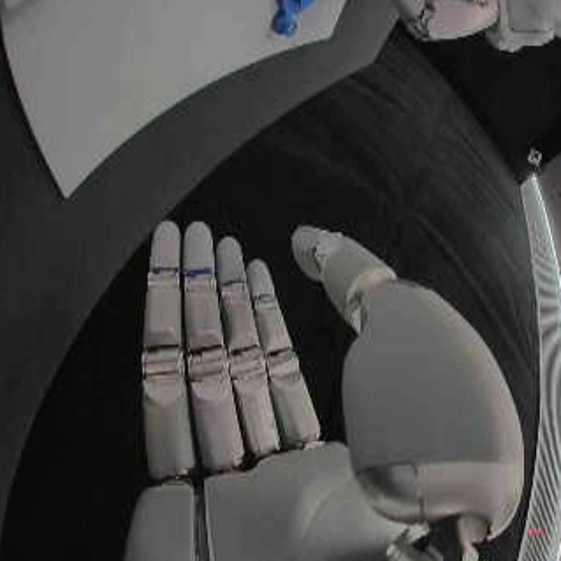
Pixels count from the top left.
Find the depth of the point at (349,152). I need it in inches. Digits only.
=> 33.9
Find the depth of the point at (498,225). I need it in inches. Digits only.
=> 46.0
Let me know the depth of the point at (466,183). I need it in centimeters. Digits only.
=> 115.4
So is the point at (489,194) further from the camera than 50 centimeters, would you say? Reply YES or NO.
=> YES.
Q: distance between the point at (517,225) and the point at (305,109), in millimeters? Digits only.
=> 2009
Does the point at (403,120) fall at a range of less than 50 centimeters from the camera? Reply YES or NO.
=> NO.
